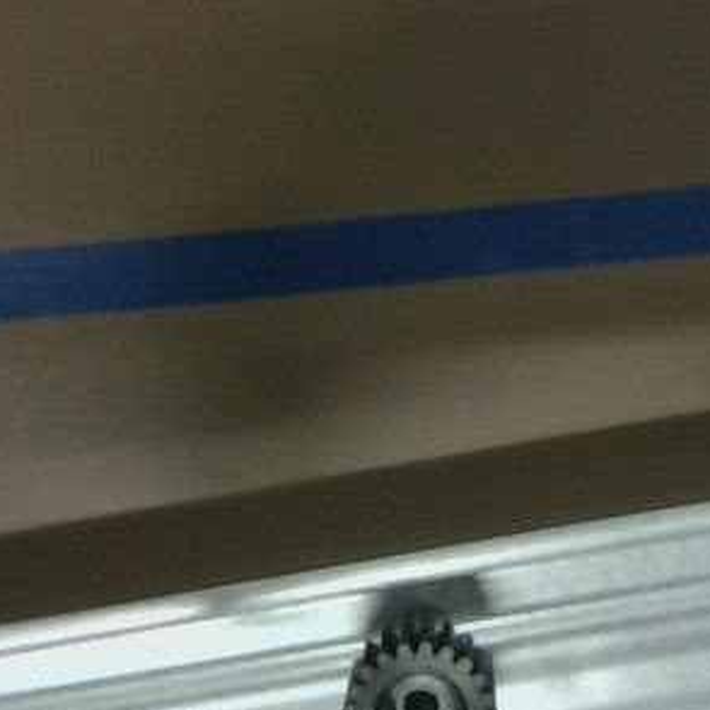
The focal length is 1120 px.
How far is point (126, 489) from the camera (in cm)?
16.4
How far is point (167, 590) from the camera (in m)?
0.167
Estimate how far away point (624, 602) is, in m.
0.167
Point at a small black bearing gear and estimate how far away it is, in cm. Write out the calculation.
Location: (418, 708)
Endpoints: (346, 703), (493, 703)
Apparent size = 493 - 346 = 147 px
Real size ≈ 2.0 cm
Distance from the camera = focal length · real size / apparent size = 1120 · 2.0 / 147 = 15.2 cm
